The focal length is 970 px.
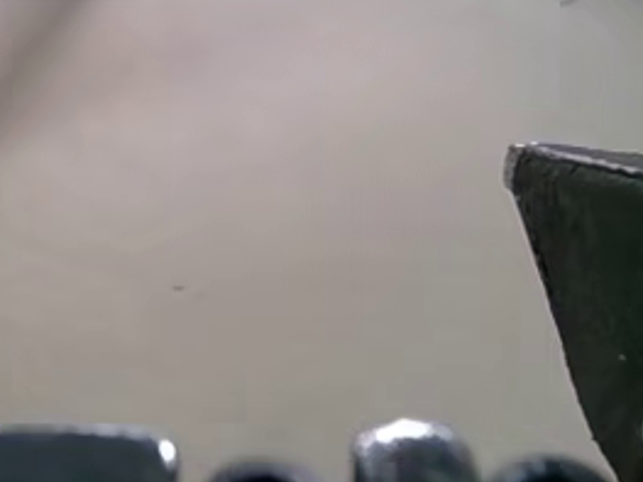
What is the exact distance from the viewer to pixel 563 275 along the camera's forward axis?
3.93 inches

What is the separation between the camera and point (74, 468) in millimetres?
55

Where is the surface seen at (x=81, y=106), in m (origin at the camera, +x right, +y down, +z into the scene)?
(-0.052, -0.029, 0.204)

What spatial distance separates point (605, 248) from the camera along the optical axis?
9.1 cm

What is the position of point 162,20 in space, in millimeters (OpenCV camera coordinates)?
(-37, -51, 218)

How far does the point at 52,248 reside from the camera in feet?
0.597

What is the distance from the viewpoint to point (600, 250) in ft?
0.301

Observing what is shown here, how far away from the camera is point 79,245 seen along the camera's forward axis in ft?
0.598

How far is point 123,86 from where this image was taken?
207 millimetres

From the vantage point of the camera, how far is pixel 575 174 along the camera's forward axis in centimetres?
9.6

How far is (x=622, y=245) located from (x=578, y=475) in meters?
0.032

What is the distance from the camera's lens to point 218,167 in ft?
0.627

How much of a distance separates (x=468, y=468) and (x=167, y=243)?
0.127m

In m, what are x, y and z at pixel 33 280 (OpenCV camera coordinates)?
(-0.054, 0.008, 0.177)
